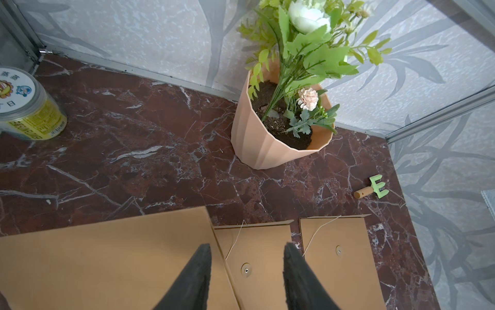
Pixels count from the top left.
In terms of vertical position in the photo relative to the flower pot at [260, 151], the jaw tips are further down.
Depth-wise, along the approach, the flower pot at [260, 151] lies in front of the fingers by 0.25 m.
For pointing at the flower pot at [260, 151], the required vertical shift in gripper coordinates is down.
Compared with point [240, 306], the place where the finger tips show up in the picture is higher.
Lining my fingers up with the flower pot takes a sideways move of 0.03 m to the right.
